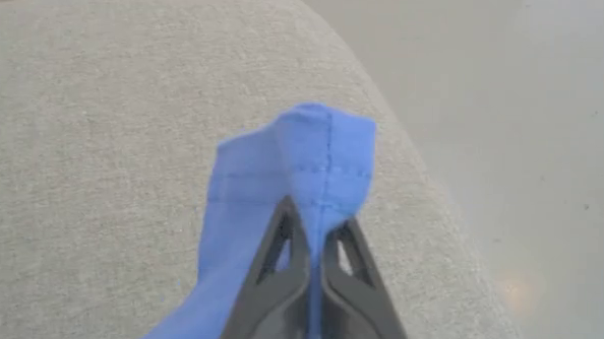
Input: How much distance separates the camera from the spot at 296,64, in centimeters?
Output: Roughly 35.1 centimeters
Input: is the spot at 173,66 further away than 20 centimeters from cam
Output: Yes
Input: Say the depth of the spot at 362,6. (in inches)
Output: Roughly 39.8 inches
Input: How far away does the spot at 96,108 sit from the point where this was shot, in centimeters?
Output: Roughly 30.3 centimeters
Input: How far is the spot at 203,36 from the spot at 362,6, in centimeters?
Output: Roughly 71.9 centimeters
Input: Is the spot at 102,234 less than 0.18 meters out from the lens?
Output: No
